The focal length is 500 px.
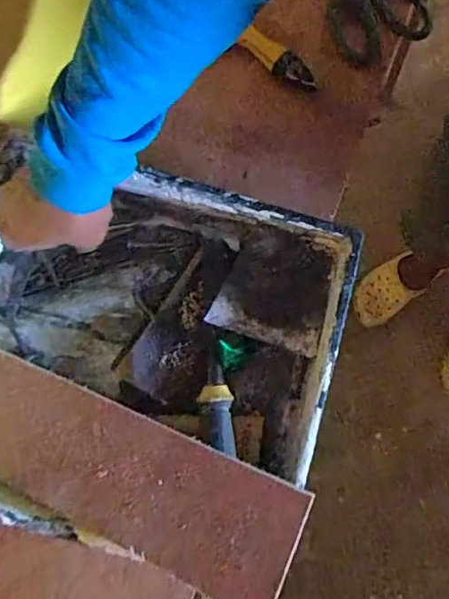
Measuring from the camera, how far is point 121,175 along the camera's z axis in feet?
1.204

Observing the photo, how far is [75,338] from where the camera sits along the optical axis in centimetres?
47.4

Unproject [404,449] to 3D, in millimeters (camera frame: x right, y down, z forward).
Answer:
(425, 332, 1178)

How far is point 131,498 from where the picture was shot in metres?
0.412

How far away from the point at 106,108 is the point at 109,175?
5.3 cm

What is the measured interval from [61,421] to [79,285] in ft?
0.390

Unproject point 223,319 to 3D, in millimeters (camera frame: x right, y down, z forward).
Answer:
(3, 12, 452)

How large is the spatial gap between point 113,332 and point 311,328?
17.2 centimetres

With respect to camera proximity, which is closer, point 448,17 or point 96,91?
point 96,91

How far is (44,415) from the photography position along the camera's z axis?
0.446m

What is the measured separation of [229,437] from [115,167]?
0.745ft

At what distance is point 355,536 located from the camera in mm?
1135

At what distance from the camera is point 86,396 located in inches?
17.69

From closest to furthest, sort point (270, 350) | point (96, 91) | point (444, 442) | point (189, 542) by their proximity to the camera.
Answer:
1. point (96, 91)
2. point (189, 542)
3. point (270, 350)
4. point (444, 442)

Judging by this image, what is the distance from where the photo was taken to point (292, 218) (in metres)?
0.425

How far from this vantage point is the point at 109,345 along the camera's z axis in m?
0.464

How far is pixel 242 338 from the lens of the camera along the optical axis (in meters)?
0.449

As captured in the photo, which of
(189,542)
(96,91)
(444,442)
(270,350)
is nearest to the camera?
(96,91)

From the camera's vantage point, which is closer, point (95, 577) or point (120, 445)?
point (120, 445)

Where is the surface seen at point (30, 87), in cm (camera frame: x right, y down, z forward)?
(-17.0, -19.5, 45.8)

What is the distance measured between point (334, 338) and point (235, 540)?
0.161 metres

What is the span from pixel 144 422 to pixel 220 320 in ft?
0.325

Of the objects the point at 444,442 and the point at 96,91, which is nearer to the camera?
the point at 96,91
